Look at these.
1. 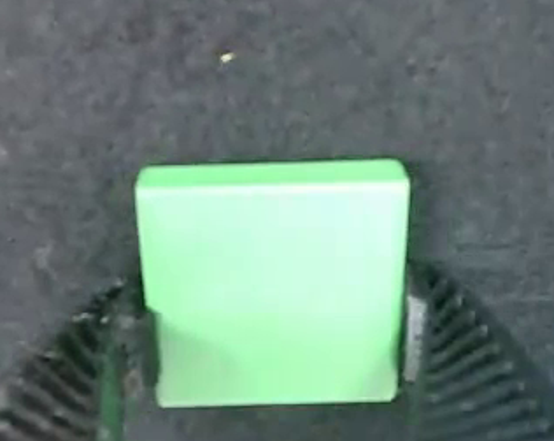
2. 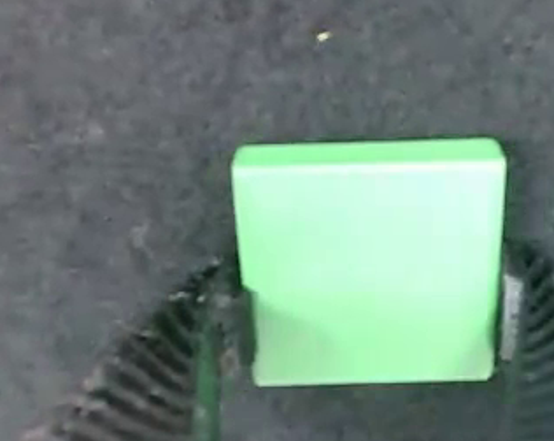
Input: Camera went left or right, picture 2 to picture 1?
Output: Right
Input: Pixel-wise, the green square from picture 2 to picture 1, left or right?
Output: Left
